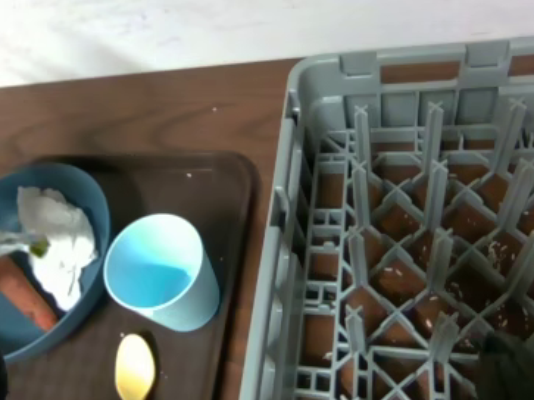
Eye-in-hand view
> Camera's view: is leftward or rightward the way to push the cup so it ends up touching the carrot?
Leftward.
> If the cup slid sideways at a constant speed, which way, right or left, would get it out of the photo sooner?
Left.
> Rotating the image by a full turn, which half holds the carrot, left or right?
Left.
